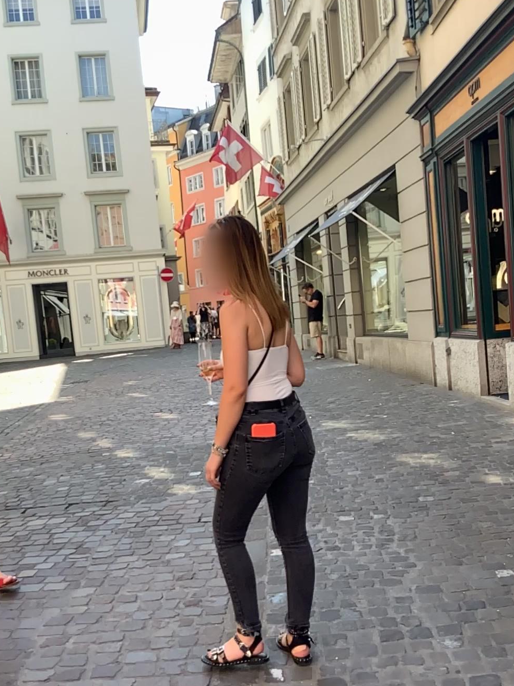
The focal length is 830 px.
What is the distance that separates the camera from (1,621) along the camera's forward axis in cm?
351

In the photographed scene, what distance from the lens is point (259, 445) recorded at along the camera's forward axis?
9.09 ft

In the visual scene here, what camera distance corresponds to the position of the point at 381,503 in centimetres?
484

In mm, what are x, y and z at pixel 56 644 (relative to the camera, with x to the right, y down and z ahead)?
(-771, 1161, 3207)

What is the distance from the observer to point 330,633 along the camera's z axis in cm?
311

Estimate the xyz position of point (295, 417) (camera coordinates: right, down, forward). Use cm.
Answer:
(13, 26, 287)

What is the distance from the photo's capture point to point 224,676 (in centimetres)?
281

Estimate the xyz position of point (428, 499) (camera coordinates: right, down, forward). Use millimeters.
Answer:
(1005, 919, 4816)

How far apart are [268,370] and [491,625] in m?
1.28

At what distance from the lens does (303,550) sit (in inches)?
115

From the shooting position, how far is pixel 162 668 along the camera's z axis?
2920 mm

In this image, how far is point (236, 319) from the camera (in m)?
2.84

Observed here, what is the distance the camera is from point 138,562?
4.10m
